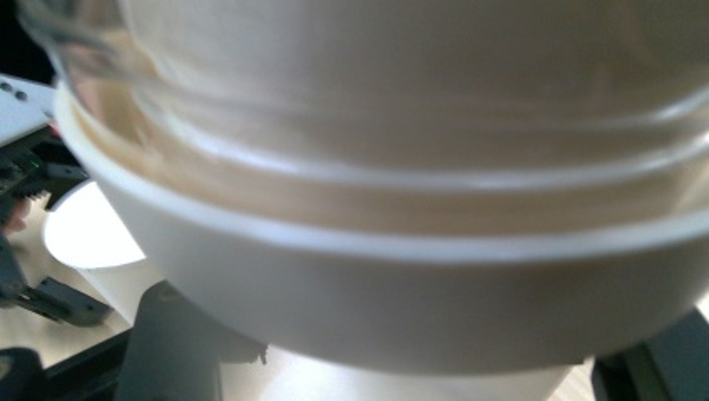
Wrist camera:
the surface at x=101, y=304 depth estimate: 212 mm.
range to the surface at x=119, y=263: 145 mm.
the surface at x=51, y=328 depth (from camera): 216 mm.
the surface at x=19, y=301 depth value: 193 mm.
